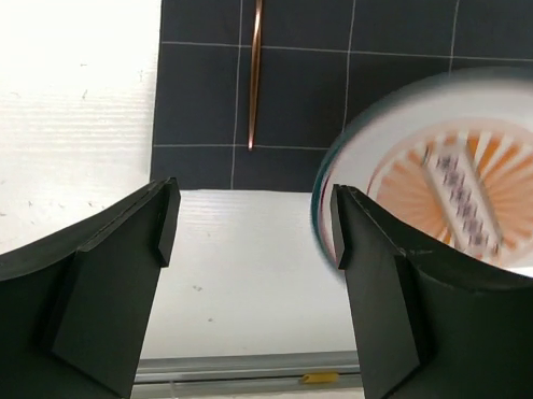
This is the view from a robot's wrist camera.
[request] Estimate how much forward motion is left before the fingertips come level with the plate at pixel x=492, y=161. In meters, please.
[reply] Along the gripper's pointing direction, the plate at pixel x=492, y=161 lies ahead of the fingertips by 0.078 meters.
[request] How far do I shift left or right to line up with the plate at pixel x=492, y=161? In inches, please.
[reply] The horizontal offset in the image from the tool tip to the plate at pixel x=492, y=161 is 5.7 inches to the right.
